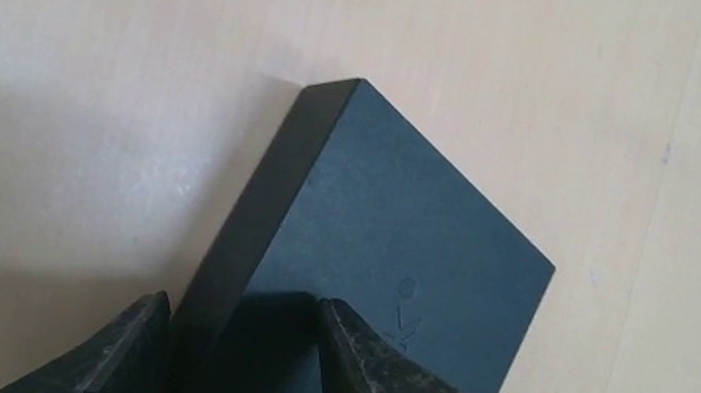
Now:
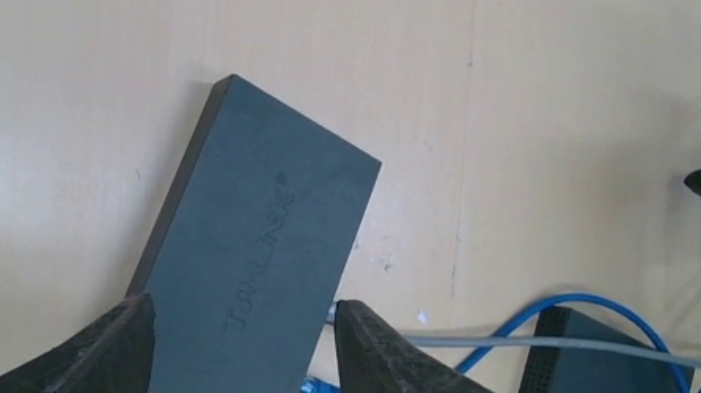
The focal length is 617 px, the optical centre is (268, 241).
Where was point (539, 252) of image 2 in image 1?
out of view
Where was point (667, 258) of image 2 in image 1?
out of view
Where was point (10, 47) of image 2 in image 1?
out of view
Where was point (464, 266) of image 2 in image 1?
out of view
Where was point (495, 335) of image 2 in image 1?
out of view
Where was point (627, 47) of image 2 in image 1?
out of view
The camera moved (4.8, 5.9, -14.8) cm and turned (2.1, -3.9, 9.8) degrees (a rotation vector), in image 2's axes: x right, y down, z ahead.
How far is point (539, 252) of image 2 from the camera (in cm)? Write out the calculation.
In image 1: out of view, so can't triangulate
Depth by eye ≈ 43.3 cm
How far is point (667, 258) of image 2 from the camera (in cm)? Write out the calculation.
In image 1: out of view, so can't triangulate
Depth by eye ≈ 50.3 cm
